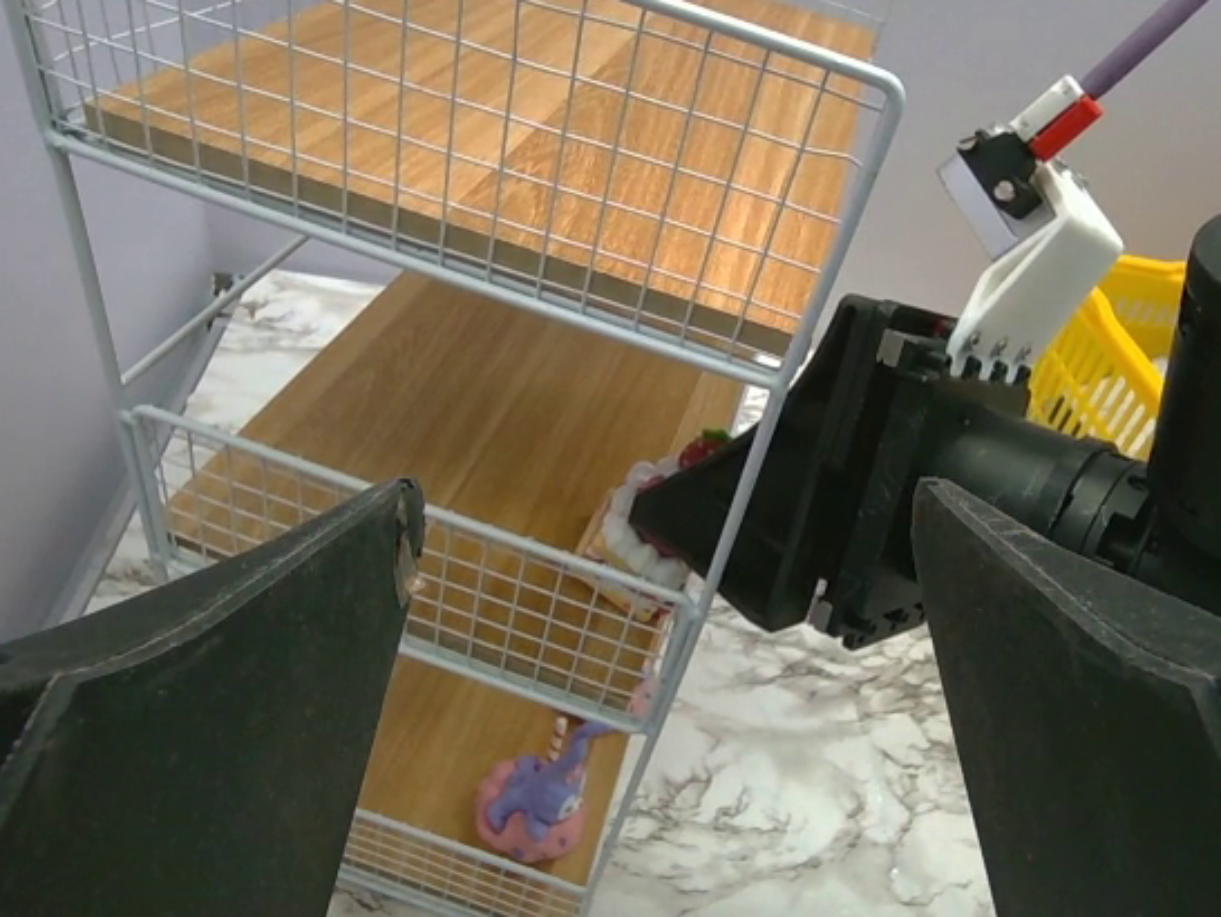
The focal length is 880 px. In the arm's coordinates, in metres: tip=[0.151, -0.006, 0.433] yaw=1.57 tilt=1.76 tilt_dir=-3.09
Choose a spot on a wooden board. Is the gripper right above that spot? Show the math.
Wooden board: pixel (475, 133)
Where the gripper would land: (652, 536)
Gap right in the picture ≈ -0.060 m
Gap up in the picture ≈ 0.139 m
Picture right, in the arm's axes = (cos(yaw), sin(yaw)) = (cos(1.57), sin(1.57)) = (0.001, 1.000)
Picture up, in the arm's axes = (-sin(yaw), cos(yaw)) = (-1.000, 0.001)
Move = gap right × picture right + gap up × picture up = -0.060 × (0.001, 1.000) + 0.139 × (-1.000, 0.001) = (-0.139, -0.060) m
Goal = tip + move = (0.151, -0.006) + (-0.139, -0.060) = (0.012, -0.066) m
Length of the move = √((-0.139)² + (-0.060)²) = 0.151 m
Lined up (within 0.02 m)? 0.151 ≥ 0.02, so no
